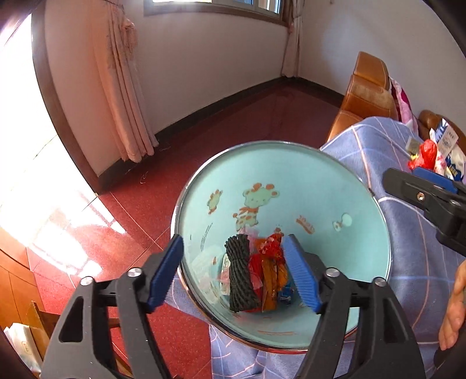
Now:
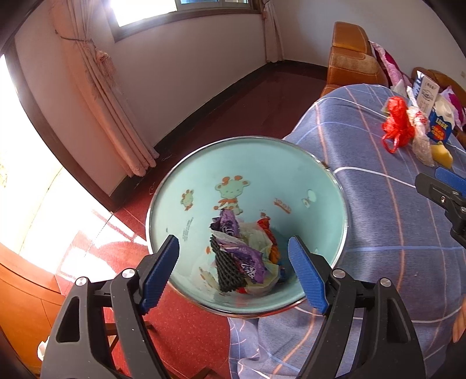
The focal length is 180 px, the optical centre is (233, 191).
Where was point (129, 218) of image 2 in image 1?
[114, 204]
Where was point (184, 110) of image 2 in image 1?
[192, 104]
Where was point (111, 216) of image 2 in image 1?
[95, 198]
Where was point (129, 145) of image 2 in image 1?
[131, 127]
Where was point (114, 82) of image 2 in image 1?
[132, 56]
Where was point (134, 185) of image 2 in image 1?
[125, 170]
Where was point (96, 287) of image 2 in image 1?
on the gripper
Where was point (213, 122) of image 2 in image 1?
[218, 123]
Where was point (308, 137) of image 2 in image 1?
[349, 160]
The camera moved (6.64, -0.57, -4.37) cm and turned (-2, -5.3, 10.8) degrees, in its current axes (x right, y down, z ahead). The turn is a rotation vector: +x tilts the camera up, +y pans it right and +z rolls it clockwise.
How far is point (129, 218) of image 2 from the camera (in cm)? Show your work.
Same point in image 1: (114, 204)
Lens distortion: too large to triangulate
Depth by eye: about 92.0 cm
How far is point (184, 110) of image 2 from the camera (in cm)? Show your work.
Same point in image 1: (192, 104)
Lens distortion: too large to triangulate
Depth by eye: about 121.2 cm
